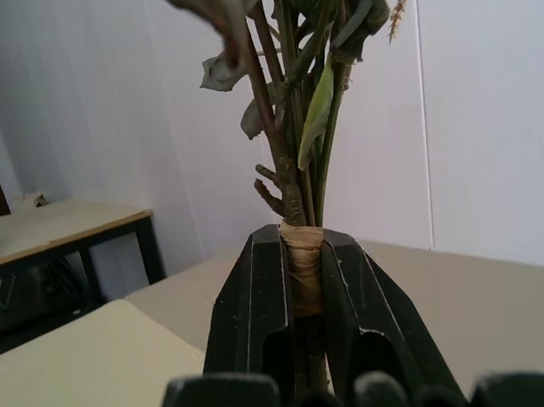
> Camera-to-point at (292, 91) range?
8.2 centimeters
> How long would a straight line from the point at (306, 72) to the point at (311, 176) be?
2.4 centimeters
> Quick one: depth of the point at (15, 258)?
101.5 centimeters
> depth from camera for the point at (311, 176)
8.7 centimeters
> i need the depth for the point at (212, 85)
9.2 centimeters
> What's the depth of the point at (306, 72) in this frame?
8.1 centimeters
